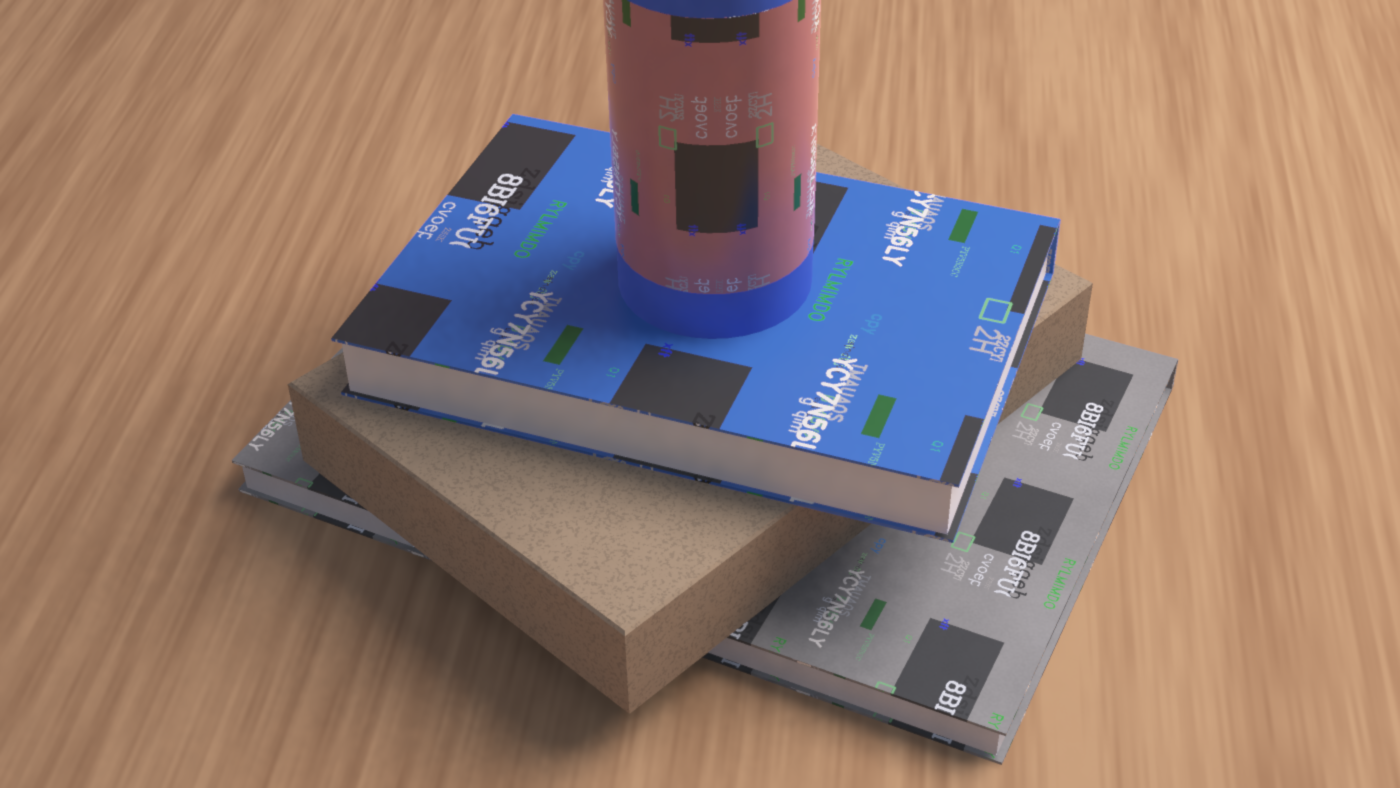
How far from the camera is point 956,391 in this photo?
482 millimetres

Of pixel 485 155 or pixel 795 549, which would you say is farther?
pixel 485 155

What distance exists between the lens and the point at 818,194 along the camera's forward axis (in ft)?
1.802

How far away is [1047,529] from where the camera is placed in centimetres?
51.5

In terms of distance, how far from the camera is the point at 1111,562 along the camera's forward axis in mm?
522

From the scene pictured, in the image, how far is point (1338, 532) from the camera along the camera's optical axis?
530 millimetres

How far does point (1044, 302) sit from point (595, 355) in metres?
0.135

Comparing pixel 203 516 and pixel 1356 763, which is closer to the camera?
pixel 1356 763

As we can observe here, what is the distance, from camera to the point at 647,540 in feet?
1.547

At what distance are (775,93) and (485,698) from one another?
0.562ft

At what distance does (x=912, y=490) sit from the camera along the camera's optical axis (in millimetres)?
465

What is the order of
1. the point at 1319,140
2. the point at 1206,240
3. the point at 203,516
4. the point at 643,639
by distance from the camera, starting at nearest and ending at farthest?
1. the point at 643,639
2. the point at 203,516
3. the point at 1206,240
4. the point at 1319,140

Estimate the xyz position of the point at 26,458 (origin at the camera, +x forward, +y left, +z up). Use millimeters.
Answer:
(561, 200, -19)

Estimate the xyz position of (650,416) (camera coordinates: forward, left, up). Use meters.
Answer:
(0.481, 0.013, -0.006)

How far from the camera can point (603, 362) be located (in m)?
0.493

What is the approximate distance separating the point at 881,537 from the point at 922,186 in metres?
0.187

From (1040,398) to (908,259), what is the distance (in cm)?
6.5

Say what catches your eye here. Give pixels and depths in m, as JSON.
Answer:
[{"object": "book", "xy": [726, 412], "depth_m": 0.477}]
